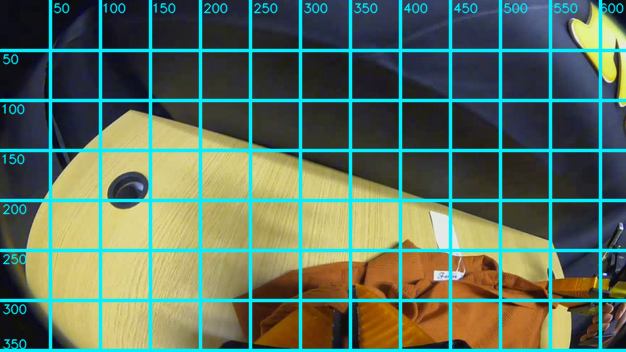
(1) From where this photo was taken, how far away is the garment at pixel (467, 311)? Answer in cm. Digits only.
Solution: 17.7
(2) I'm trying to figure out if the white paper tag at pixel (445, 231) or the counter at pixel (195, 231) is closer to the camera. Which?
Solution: counter
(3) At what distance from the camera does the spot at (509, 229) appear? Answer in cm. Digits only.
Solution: 31.4
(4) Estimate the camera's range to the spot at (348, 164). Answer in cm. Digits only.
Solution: 27.8
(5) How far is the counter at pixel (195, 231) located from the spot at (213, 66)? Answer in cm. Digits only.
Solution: 17.8
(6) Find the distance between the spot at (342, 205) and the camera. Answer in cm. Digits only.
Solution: 25.7
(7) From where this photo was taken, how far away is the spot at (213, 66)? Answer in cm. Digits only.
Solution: 18.3
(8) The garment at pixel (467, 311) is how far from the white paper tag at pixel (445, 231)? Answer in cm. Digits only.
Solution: 13.1
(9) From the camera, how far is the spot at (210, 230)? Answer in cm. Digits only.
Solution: 19.9
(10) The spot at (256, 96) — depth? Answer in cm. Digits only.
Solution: 21.3
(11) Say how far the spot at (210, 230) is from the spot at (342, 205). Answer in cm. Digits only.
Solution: 14.6
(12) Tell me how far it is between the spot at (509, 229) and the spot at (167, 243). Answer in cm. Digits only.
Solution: 53.9
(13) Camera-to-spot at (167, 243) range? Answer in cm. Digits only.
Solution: 17.7
